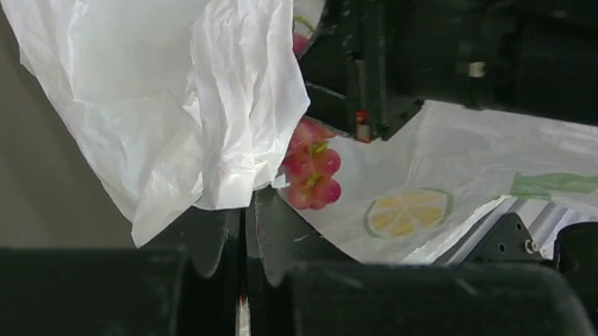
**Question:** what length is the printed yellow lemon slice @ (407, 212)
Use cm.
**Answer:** 5.9 centimetres

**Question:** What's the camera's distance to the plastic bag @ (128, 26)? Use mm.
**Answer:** 245 millimetres

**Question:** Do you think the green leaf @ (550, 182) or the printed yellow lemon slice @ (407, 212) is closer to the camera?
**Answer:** the green leaf

